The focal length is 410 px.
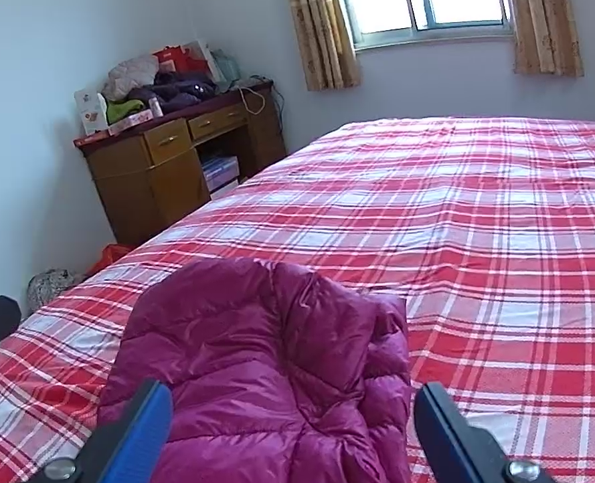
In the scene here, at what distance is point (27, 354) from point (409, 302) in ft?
1.718

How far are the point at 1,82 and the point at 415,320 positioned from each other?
2.192 metres

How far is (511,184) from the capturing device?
696 millimetres

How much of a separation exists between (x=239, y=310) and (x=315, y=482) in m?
0.157

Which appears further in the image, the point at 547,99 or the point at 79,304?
the point at 547,99

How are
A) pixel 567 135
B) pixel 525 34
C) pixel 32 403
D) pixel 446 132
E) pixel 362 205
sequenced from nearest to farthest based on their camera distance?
pixel 32 403 < pixel 362 205 < pixel 567 135 < pixel 446 132 < pixel 525 34

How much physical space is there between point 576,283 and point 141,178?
1.822 m

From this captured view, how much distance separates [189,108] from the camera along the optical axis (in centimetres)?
196.5

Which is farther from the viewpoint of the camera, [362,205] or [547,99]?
[547,99]

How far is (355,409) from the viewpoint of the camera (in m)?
0.242

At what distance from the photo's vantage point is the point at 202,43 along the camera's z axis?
93.89 inches

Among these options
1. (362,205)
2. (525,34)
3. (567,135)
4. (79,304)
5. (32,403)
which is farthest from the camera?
(525,34)

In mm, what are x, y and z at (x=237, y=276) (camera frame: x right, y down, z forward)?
(-50, 29, 337)

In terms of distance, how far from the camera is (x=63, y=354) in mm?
467

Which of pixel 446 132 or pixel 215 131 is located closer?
pixel 446 132

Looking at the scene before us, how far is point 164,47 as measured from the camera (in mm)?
2387

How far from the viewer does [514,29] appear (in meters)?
1.649

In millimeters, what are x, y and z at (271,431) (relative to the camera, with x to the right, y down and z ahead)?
(-15, 113, 228)

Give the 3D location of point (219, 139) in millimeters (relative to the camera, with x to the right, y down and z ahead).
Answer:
(-463, -616, 2391)

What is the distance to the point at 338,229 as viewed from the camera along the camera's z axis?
66.7 centimetres

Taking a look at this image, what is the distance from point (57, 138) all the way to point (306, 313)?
6.998ft

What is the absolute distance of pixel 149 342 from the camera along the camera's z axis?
0.312 metres

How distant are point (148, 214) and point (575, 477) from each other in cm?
198.7
